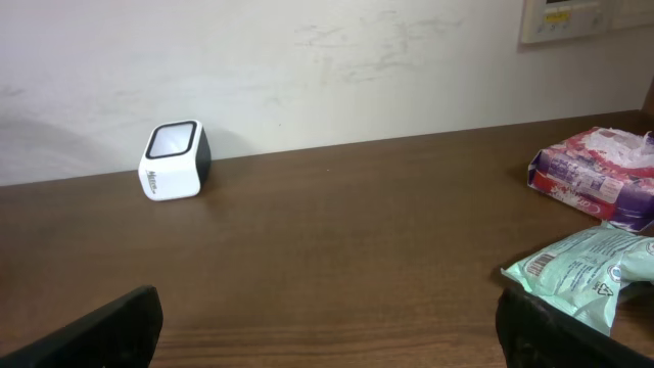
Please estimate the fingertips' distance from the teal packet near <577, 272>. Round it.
25 centimetres away.
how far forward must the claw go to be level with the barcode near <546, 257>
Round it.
16 centimetres or so.
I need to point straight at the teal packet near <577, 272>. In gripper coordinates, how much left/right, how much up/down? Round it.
You'd move 19 centimetres to the right and 9 centimetres down.
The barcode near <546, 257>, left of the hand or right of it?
It's right for the barcode near <546, 257>.
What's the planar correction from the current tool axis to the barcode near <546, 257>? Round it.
The alignment correction needed for the barcode near <546, 257> in the end effector's frame is 19 centimetres to the right and 10 centimetres down.
